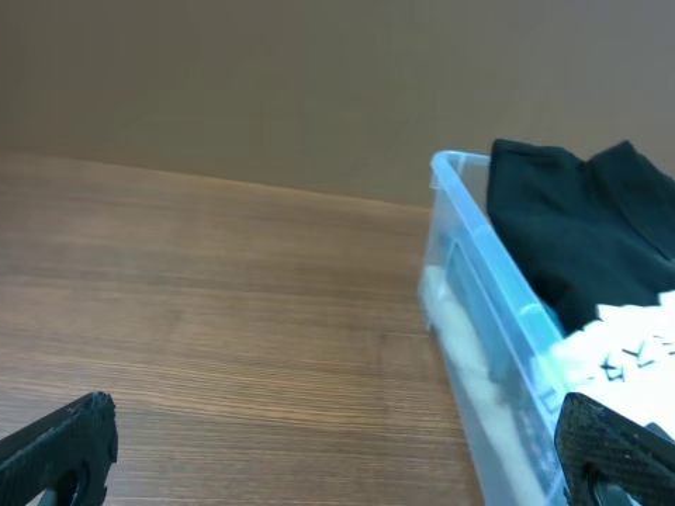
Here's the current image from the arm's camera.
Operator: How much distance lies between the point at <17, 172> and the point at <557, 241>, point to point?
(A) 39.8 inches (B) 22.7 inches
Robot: B
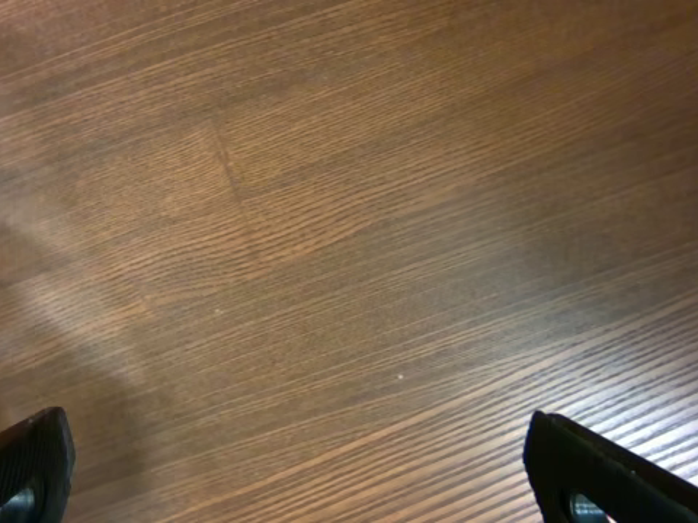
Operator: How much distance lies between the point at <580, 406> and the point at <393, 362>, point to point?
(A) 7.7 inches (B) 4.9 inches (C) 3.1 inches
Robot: B
